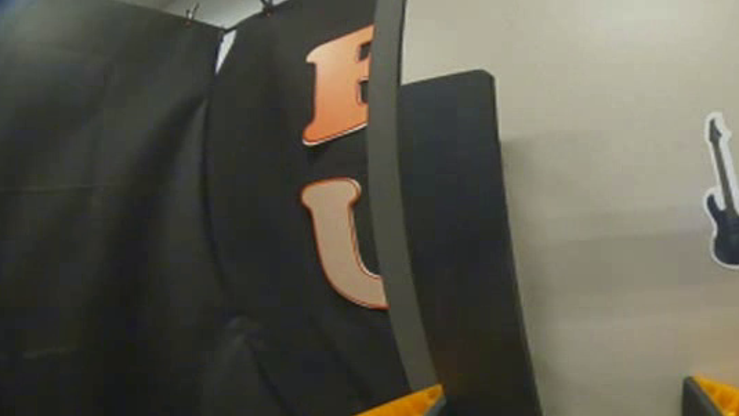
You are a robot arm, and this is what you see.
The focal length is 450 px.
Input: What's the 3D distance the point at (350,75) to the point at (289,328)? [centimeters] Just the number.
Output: 65.8
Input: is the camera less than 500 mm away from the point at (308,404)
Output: no
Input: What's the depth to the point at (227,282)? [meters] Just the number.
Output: 1.054
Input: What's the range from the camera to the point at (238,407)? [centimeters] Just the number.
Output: 86.8
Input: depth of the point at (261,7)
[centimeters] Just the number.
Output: 129.8
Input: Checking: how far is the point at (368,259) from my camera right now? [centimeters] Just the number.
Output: 93.1
